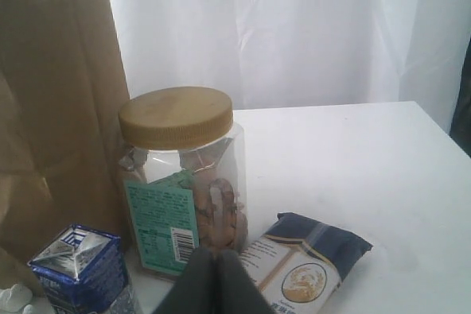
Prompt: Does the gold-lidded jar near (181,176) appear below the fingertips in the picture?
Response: No.

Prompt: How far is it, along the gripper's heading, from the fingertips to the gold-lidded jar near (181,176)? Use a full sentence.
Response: The fingertips would come level with the gold-lidded jar near (181,176) after a forward move of 200 millimetres.

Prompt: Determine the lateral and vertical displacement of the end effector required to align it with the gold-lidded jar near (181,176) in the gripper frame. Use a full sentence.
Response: To center the gold-lidded jar near (181,176) on the tool axis, the gripper moves 26 millimetres left and 42 millimetres down.

